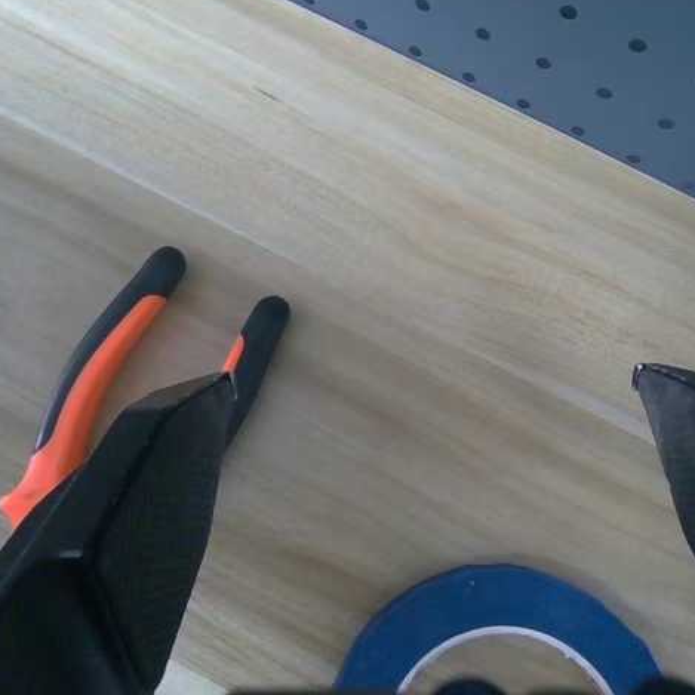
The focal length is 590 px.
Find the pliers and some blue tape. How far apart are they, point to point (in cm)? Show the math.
Pliers: at (97, 384), depth ≈ 17.7 cm
Blue tape: at (501, 593), depth ≈ 18.1 cm
Gap in the image plane ≈ 14.0 cm
Depth gap = 18.1 - 17.7 = 0.4 cm
Total distance = √(gap in the image plane² + depth gap²) = √(14.0² + 0.4²) = 14.0 cm
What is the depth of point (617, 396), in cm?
21.4
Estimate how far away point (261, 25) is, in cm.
23.5
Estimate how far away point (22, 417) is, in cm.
18.5
